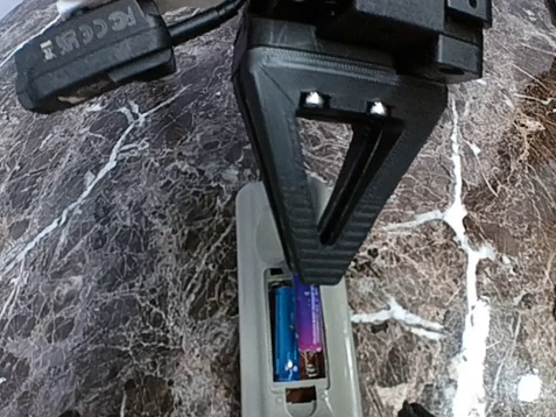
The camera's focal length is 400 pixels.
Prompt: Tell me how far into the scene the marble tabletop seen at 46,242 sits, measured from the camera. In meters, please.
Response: approx. 0.217 m

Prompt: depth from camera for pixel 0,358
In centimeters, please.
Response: approx. 17.5 cm

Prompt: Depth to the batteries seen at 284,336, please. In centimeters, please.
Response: approx. 16.0 cm

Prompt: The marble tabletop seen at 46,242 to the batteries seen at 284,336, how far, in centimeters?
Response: approx. 16.0 cm

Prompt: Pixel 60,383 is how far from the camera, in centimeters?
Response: approx. 16.8 cm

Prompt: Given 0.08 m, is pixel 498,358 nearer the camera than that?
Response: no

